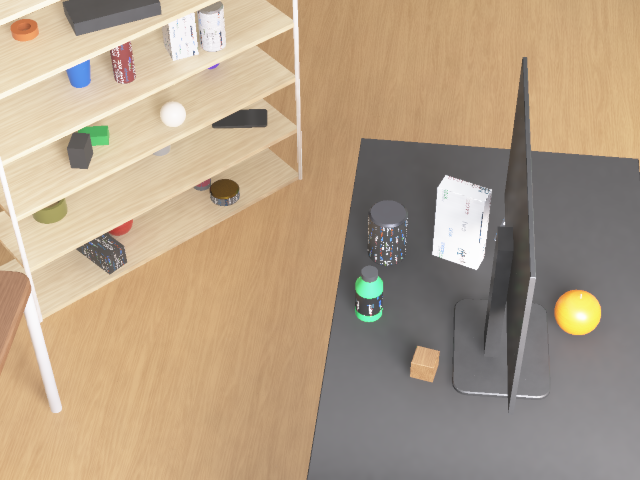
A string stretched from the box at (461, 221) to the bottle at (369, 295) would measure 0.23 meters.
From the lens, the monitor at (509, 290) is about 2.02 meters away.
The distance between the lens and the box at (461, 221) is 2.26 meters.
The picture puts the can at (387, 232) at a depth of 2.27 meters.
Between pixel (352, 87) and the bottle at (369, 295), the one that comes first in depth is the bottle at (369, 295).
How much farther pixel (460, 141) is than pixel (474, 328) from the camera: 1.46 meters.
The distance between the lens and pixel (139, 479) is 2.84 meters.
